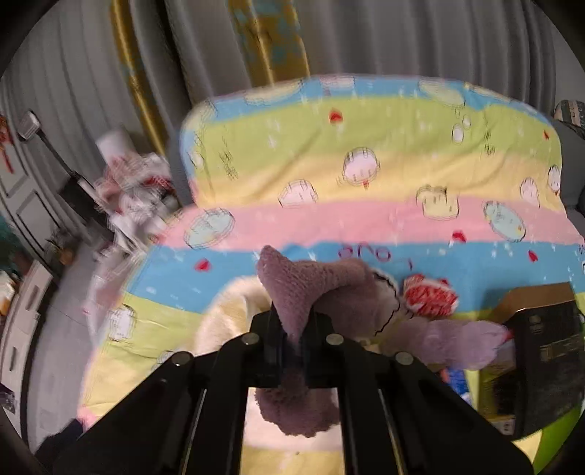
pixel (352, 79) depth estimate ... 39.4 cm
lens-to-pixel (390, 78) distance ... 38.3 cm
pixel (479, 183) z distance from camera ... 32.6 cm
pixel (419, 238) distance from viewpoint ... 29.7 cm
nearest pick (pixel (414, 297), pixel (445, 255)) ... pixel (414, 297)
